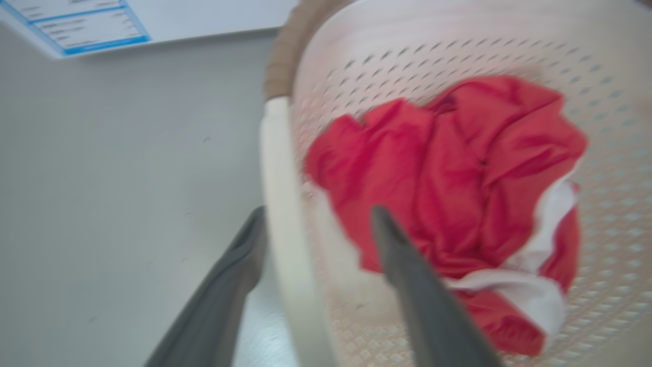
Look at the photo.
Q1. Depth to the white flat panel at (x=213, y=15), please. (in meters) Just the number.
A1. 0.189

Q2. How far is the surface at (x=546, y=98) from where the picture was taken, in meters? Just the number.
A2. 0.185

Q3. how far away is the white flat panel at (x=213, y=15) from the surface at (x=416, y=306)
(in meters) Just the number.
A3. 0.232

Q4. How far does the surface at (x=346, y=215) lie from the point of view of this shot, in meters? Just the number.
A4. 0.213

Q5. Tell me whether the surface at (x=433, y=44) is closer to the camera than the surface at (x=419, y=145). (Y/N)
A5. Y

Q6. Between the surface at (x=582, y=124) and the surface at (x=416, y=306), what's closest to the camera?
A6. surface at (x=416, y=306)

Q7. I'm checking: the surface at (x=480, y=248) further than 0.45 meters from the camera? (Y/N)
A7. N

